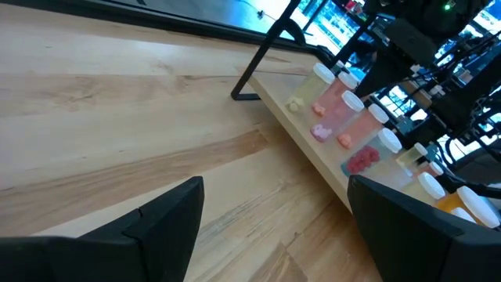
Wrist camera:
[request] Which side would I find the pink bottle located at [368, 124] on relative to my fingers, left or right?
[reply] right
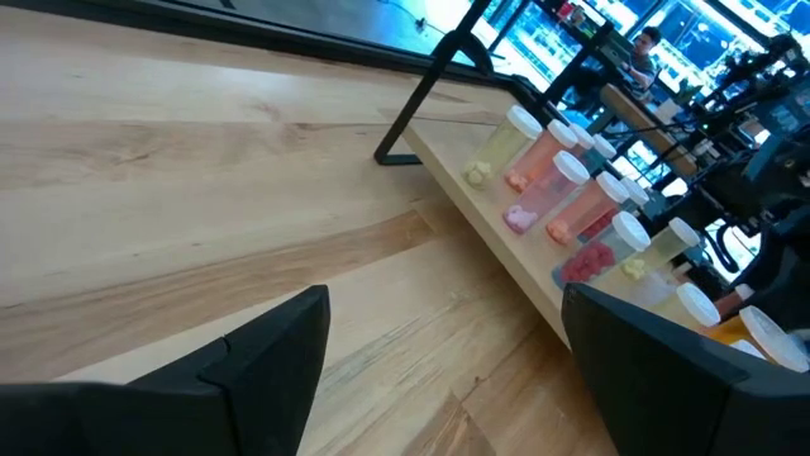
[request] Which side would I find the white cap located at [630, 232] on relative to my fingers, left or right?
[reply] right
